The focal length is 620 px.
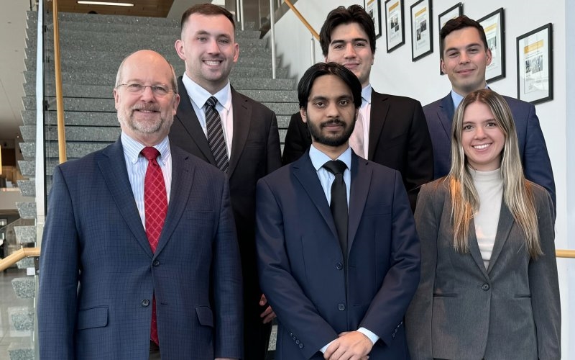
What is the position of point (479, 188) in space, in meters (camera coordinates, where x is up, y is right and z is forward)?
(-0.03, 0.66, 2.14)

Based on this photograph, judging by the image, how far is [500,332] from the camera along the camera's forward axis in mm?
1984

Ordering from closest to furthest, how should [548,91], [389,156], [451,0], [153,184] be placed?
[153,184]
[389,156]
[548,91]
[451,0]

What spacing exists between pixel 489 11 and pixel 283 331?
2900 mm

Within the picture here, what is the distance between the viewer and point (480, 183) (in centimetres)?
214

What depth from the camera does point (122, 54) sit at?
21.7ft

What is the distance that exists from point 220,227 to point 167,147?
306 mm

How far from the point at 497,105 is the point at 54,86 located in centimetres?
352

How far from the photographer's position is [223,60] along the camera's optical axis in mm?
2312

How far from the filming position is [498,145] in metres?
2.11

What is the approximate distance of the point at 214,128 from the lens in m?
2.26

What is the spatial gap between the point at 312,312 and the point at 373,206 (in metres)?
0.40

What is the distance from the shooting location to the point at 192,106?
228 centimetres

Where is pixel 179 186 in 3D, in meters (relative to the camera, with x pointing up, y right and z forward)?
(-0.02, -0.32, 1.85)

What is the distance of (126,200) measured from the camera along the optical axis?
5.83 feet

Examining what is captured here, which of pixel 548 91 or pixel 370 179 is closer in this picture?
pixel 370 179

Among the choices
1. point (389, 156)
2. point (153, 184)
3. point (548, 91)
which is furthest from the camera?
point (548, 91)

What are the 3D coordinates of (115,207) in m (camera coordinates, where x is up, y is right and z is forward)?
(-0.08, -0.49, 1.77)

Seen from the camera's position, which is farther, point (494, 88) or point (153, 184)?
point (494, 88)

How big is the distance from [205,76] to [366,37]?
0.69 m

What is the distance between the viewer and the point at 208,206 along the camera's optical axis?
1.87 meters

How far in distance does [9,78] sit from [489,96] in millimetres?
13545
